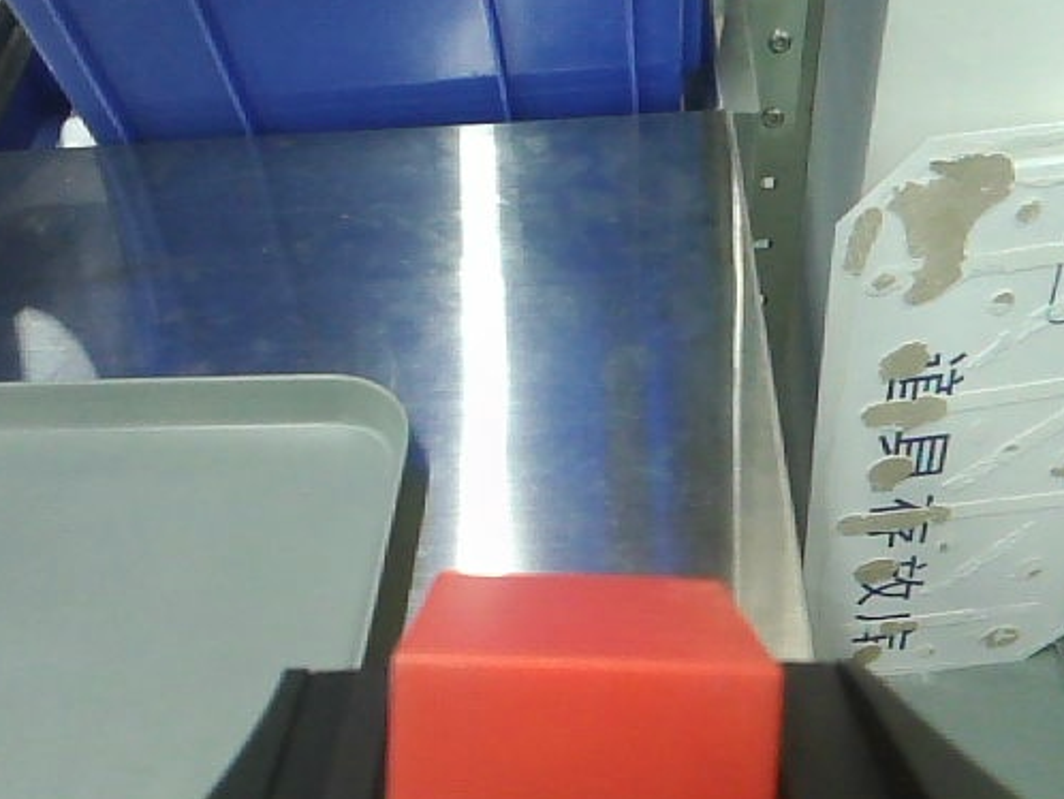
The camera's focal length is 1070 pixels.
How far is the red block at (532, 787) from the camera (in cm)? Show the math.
Real size ≈ 3.3 cm
Edge pixels: (387, 787), (776, 787)
Size in pixels = 776 - 387 = 389 px
Distance = focal length × real size / size in pixels = 1070 × 3.3 / 389 = 9.1 cm
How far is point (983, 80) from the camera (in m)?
0.718
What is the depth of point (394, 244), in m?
0.468
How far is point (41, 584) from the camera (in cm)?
35.0
